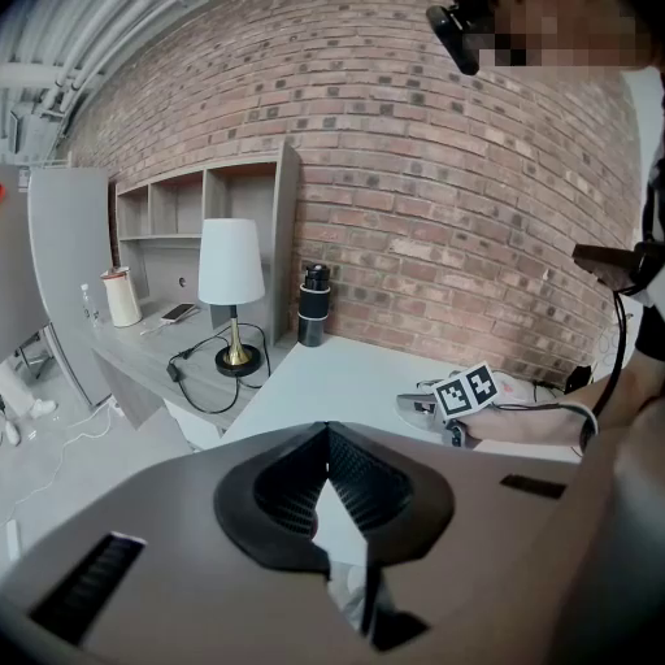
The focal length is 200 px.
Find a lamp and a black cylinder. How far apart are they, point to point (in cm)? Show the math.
Lamp: at (230, 281), depth ≈ 37.7 cm
Black cylinder: at (314, 303), depth ≈ 55.6 cm
Offset in the image plane ≈ 16.8 cm
Depth offset = 55.6 - 37.7 = 17.9 cm
Total distance = √(offset in the image plane² + depth offset²) = √(16.8² + 17.9²) = 24.5 cm
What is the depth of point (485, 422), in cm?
27.1
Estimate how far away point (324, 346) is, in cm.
64.9
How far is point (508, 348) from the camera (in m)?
0.559
